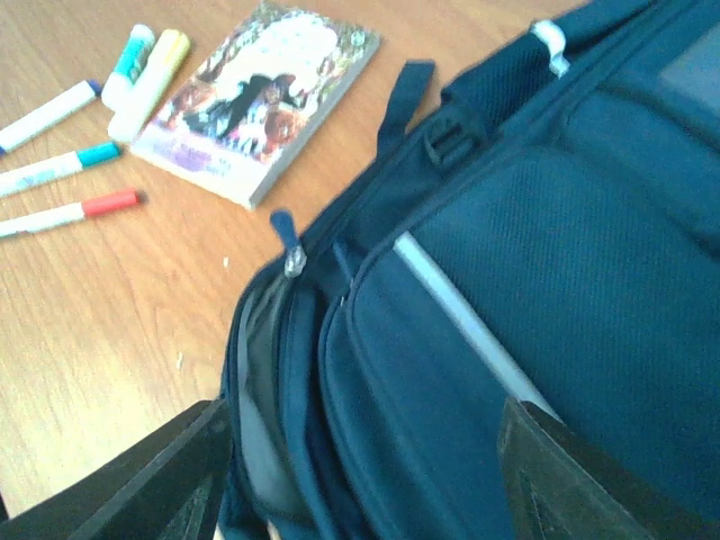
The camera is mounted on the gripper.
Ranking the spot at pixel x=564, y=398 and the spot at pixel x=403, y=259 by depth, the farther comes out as the spot at pixel x=403, y=259.
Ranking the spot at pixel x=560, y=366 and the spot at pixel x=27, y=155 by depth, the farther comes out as the spot at pixel x=27, y=155.
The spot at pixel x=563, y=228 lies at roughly 8 inches from the camera.
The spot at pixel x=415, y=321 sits 8 inches from the camera.
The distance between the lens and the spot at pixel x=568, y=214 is 8 inches.
